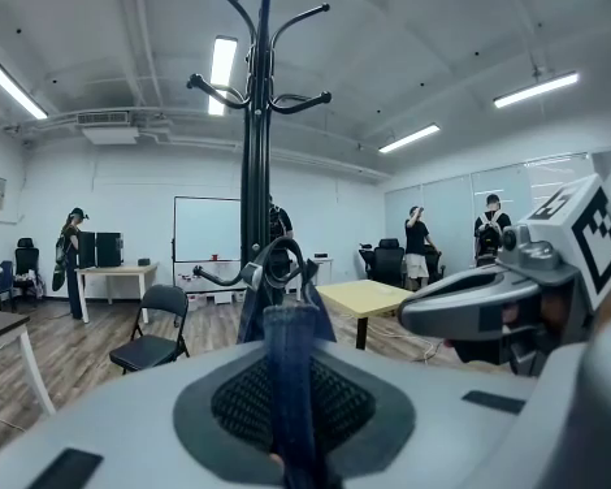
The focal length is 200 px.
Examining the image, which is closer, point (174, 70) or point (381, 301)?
point (381, 301)

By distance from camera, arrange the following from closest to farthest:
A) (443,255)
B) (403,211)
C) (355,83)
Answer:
(355,83) → (443,255) → (403,211)

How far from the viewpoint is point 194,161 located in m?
2.965

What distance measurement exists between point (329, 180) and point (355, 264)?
199.6cm

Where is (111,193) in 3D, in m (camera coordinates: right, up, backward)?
(-3.251, 0.865, -2.326)

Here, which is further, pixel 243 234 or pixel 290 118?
pixel 290 118

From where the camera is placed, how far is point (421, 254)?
2806 mm

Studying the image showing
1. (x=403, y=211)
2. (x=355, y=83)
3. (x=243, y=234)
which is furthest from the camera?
(x=403, y=211)

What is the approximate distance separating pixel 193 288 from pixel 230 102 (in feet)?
10.785

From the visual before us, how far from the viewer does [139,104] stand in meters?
2.023

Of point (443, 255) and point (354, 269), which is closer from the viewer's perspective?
point (443, 255)

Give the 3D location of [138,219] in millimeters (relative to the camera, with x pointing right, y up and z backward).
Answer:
(-2764, 415, -2577)

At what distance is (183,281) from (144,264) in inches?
27.30

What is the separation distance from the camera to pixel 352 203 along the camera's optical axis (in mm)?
4458

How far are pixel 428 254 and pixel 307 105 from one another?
3.349m

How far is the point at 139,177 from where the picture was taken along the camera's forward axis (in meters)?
2.552

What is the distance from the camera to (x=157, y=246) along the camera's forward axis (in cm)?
274.3

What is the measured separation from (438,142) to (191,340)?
535.6 cm

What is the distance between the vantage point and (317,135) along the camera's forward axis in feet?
12.634

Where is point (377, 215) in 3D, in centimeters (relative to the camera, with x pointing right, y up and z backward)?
(180.8, 72.2, -478.8)

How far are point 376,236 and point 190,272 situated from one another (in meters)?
4.145

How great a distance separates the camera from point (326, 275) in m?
4.112

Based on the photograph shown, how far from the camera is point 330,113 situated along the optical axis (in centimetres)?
342.2
